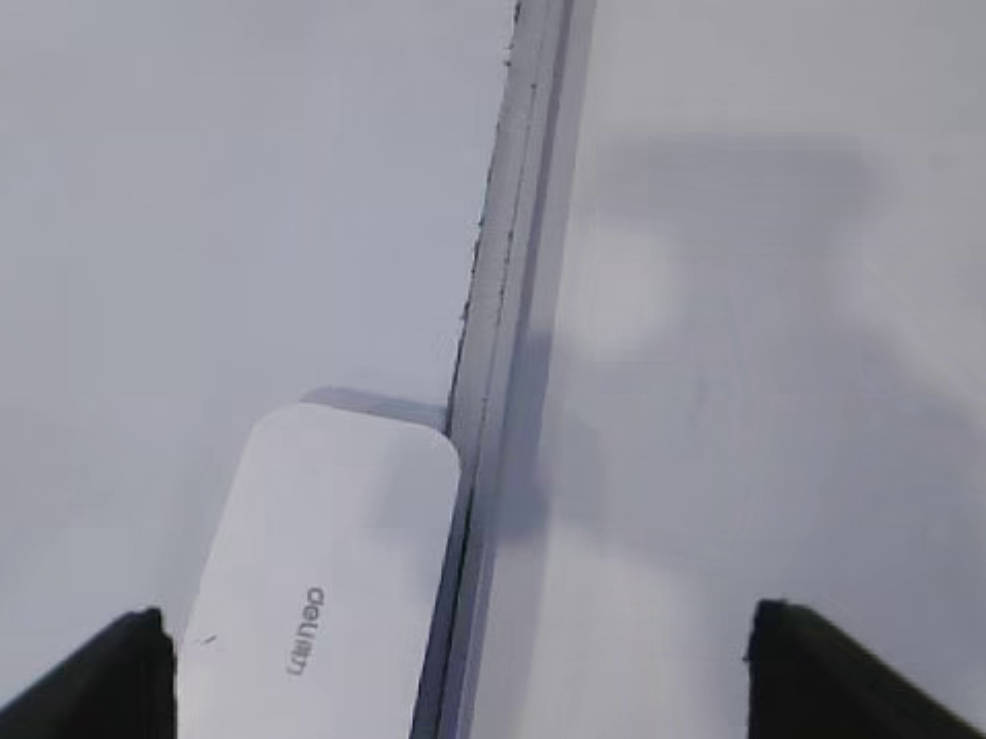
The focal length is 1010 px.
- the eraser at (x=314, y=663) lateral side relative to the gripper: left
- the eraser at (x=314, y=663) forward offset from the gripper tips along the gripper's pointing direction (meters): 0.11
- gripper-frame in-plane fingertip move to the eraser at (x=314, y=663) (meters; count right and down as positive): -0.04, 0.08
